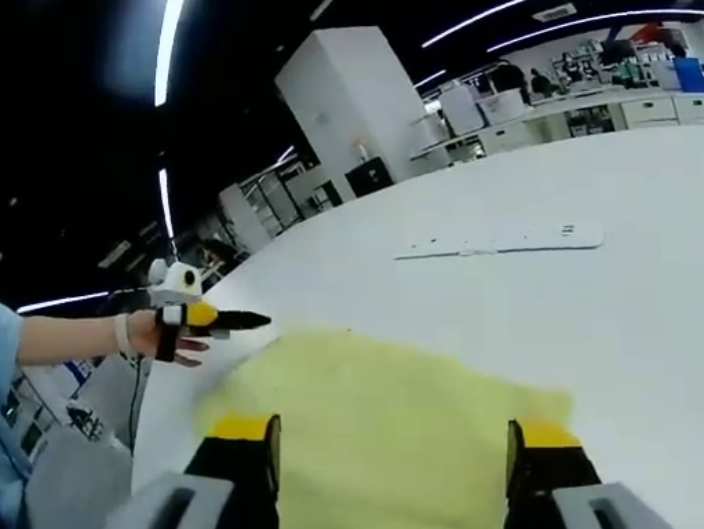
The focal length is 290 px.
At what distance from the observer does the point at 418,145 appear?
2.481 m

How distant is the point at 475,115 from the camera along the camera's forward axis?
1896 mm

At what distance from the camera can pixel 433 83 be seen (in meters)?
4.995

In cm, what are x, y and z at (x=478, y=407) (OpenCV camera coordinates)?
(7.3, 8.4, 14.4)

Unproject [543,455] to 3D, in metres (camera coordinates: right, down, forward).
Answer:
(0.057, 0.058, 0.059)

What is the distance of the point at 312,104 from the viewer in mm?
2872

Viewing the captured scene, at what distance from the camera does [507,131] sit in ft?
5.712

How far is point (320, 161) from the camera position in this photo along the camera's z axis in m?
3.340

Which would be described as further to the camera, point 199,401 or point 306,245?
point 306,245

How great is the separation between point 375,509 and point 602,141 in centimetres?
78.7

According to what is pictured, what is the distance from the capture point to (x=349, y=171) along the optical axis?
9.277 feet

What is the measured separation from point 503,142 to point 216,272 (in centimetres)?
506.6

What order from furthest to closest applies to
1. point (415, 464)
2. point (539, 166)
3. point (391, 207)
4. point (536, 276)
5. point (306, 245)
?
point (306, 245), point (391, 207), point (539, 166), point (536, 276), point (415, 464)

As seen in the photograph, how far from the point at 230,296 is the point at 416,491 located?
92.8 centimetres

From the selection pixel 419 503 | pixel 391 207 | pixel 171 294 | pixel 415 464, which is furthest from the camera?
pixel 391 207

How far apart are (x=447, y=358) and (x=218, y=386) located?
0.331m

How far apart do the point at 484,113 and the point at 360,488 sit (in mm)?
2406

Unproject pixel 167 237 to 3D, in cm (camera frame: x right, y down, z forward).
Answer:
(-405.8, -64.4, 541.3)

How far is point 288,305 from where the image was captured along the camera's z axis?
1.671 ft

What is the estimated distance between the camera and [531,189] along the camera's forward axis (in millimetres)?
404

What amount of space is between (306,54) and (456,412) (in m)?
3.369

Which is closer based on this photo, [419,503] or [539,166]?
[419,503]

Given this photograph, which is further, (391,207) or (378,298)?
(391,207)
